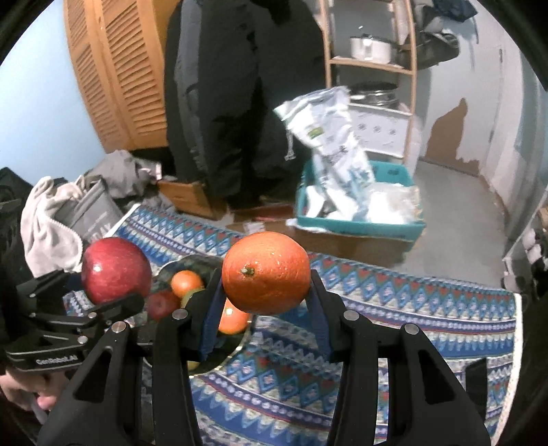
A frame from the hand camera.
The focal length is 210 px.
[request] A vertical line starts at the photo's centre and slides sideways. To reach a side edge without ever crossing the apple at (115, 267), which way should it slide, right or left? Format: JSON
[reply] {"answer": "right"}
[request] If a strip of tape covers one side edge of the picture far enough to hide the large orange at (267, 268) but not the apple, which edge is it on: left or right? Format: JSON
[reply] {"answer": "right"}
